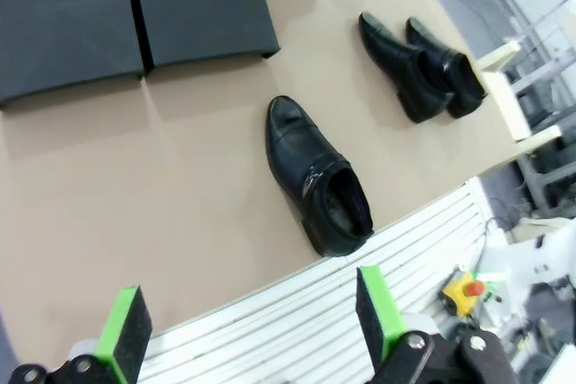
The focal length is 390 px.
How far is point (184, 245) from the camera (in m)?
0.524
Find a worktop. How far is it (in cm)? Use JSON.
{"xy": [116, 203], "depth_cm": 51.1}
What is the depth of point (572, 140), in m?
1.897
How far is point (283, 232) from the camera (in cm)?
57.8
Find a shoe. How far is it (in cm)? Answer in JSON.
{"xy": [313, 177], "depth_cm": 53.3}
